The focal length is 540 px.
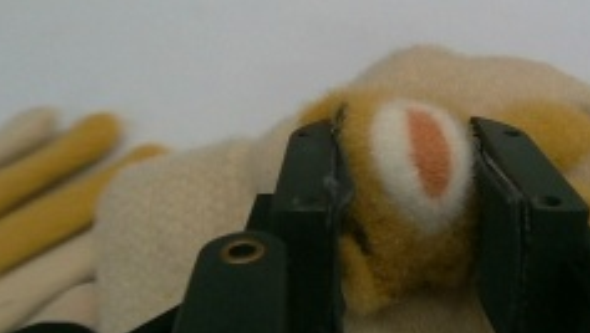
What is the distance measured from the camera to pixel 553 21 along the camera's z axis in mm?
238

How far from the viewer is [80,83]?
0.244m

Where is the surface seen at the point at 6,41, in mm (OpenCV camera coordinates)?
(-133, -59, 264)

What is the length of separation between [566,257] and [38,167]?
18.4cm

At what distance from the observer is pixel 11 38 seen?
26.4cm

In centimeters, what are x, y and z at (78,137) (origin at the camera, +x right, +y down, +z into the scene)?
(-8.0, -1.1, 21.2)

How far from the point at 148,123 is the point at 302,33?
79 mm

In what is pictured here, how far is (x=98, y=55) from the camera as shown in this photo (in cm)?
25.3

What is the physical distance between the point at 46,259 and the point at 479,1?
212mm

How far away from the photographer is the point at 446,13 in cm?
24.7

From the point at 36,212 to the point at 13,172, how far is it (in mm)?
19

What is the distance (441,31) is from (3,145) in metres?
0.184

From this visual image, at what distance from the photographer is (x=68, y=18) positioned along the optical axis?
26.9 cm

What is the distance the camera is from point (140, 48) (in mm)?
253

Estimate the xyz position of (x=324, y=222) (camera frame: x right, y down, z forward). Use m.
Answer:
(0.004, 0.008, 0.077)

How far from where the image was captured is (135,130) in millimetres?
227

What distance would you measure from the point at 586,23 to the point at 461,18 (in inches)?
2.30

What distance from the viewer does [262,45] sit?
0.247 m
